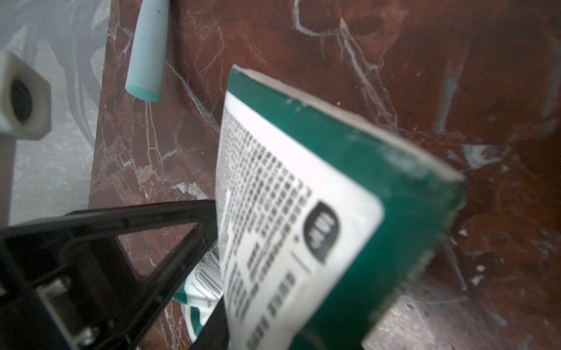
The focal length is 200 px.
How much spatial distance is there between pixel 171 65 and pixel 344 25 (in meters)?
0.156

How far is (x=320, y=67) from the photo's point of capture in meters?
0.117

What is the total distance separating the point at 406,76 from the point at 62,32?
1.374 ft

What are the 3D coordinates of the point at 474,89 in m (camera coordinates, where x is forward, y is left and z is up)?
(0.085, -0.086, 0.035)

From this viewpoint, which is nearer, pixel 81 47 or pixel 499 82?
pixel 499 82

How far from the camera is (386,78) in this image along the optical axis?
100 millimetres

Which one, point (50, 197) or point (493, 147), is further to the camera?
point (50, 197)

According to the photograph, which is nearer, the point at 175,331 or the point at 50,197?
the point at 175,331

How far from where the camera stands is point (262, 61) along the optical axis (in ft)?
0.446

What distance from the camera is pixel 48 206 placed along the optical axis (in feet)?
1.146

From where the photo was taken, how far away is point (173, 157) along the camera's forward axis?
0.633 feet

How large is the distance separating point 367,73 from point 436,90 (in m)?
0.032

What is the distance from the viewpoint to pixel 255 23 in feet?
0.449

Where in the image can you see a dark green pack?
[349,187]

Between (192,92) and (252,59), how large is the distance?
2.58 inches

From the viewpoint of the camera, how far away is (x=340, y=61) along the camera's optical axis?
4.36 inches

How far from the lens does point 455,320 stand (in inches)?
3.66

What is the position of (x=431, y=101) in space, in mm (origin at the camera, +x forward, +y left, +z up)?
(92, -74, 33)
